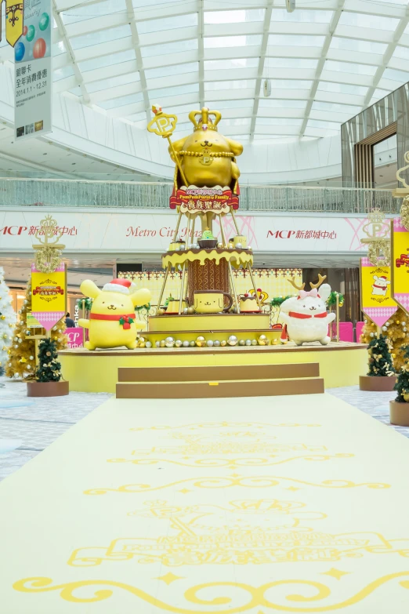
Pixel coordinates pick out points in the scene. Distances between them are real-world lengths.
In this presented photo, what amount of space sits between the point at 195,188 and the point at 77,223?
312 inches

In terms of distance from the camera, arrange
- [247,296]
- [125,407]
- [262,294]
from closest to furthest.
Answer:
[125,407]
[247,296]
[262,294]

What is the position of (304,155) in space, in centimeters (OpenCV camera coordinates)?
(409, -619, 2631)

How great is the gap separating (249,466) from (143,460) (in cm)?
63

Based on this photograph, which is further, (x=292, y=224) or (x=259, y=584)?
(x=292, y=224)

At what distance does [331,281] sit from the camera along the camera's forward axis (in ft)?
82.5

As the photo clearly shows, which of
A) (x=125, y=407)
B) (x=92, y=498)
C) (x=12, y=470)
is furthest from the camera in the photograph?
(x=125, y=407)

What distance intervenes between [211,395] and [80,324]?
251 centimetres

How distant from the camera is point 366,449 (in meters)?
3.98

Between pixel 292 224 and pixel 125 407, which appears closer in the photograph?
pixel 125 407

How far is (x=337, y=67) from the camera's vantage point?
21375 mm

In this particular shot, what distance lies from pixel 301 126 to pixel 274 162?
6.13ft

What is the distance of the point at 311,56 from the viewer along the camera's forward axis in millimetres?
20359

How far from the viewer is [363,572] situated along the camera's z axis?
6.41 feet

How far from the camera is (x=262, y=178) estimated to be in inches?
1038

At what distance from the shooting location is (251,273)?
10242 millimetres

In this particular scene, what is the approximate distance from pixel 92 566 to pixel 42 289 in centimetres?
656

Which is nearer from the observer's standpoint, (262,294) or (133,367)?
(133,367)

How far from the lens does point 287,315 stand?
899 centimetres

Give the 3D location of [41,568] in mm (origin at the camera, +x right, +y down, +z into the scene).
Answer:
(-518, 832, 2051)

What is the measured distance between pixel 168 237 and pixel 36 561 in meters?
16.0

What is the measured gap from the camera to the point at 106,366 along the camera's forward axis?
26.5 ft

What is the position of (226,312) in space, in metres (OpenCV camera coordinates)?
(0.32, 0.08, 9.65)
